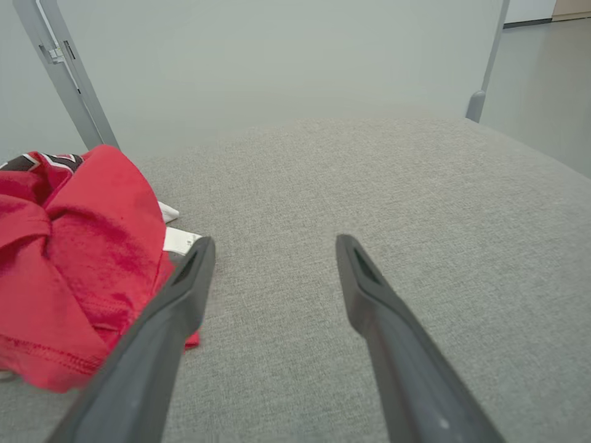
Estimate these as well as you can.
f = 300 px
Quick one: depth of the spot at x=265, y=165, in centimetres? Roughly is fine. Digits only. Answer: 34
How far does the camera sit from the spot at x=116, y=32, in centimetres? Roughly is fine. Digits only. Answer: 56
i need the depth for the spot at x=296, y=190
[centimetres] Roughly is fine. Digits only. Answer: 30
